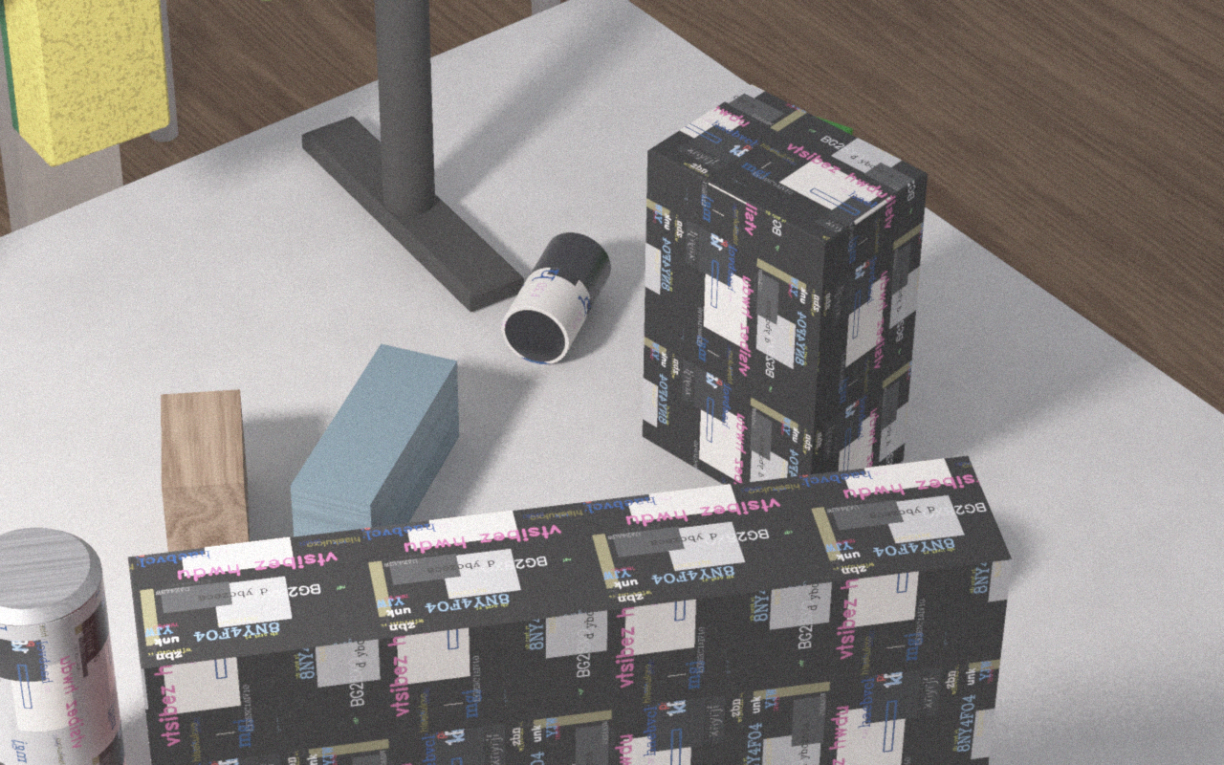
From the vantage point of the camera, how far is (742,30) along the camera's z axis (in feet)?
11.223

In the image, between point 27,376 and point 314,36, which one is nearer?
point 27,376

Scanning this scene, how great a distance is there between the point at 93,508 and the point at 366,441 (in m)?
0.130

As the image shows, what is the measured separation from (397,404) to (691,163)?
0.564ft

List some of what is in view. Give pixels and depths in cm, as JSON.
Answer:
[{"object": "box", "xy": [778, 294], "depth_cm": 136.9}, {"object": "battery", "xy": [556, 298], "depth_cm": 151.2}]

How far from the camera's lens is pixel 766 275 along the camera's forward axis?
4.493 ft

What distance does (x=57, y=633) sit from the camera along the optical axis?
3.957 feet

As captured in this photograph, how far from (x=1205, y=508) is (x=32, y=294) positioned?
55.7 centimetres

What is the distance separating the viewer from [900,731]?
1.179 meters

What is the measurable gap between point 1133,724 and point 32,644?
45.1 cm

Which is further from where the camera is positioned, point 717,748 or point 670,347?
point 670,347

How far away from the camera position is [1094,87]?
334.4cm

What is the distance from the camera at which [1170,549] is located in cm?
143.0

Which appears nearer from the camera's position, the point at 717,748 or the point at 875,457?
the point at 717,748

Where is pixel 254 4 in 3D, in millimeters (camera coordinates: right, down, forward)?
(-375, -397, 3451)

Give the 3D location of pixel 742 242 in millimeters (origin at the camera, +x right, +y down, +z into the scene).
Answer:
(54, -58, 1370)

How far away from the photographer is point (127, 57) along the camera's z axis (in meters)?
1.455

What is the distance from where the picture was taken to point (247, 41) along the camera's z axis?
3396 mm
